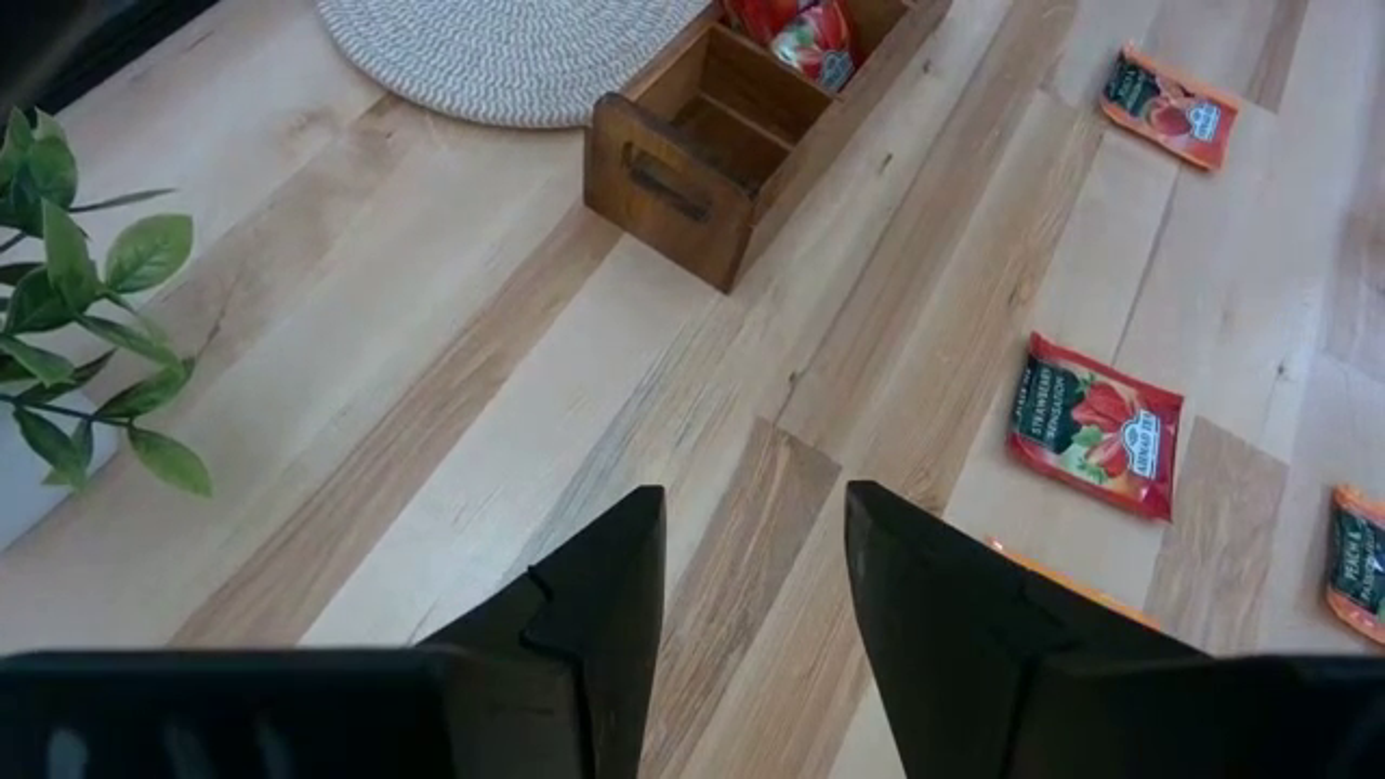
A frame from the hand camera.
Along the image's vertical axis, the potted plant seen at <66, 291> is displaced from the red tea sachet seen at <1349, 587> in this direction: up.
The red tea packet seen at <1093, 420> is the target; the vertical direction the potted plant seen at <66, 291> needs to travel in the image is down.
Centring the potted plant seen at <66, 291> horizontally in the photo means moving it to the right.
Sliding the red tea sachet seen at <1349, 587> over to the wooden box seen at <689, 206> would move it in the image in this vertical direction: up.
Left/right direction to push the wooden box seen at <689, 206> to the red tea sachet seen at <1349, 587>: right.
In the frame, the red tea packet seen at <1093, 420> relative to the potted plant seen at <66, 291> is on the right.
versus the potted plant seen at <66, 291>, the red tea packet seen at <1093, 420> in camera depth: farther
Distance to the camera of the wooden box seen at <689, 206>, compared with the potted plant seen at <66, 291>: farther.
